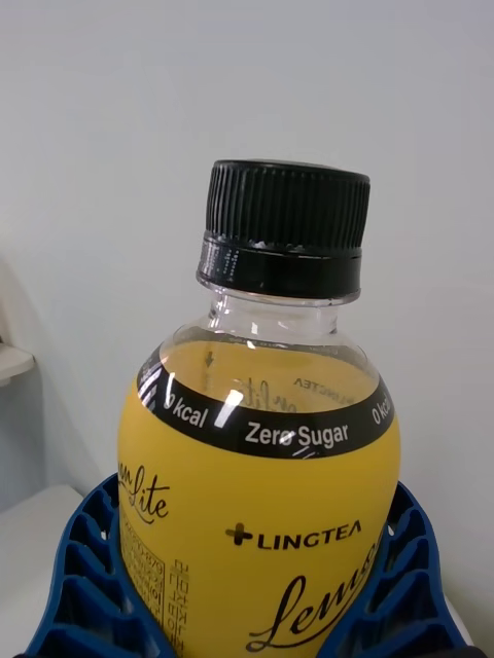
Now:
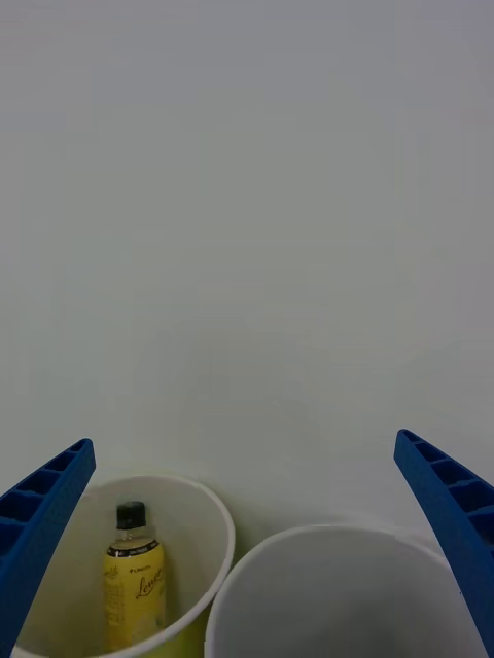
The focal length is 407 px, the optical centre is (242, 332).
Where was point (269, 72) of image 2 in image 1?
out of view
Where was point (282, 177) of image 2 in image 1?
out of view
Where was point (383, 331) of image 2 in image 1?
out of view
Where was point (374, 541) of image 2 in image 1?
out of view
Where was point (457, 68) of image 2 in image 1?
out of view
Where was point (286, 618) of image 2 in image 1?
out of view
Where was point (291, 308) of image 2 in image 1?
out of view
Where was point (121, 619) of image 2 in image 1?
out of view
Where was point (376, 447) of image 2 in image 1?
out of view
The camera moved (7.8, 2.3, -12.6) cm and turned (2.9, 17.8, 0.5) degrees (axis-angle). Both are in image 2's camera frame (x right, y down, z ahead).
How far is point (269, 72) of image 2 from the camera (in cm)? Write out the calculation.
Match in image 1: out of view, so can't triangulate
Estimated depth ~ 32.3 cm
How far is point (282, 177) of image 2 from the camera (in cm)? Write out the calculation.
Match in image 1: out of view, so can't triangulate
Estimated depth ~ 33.1 cm
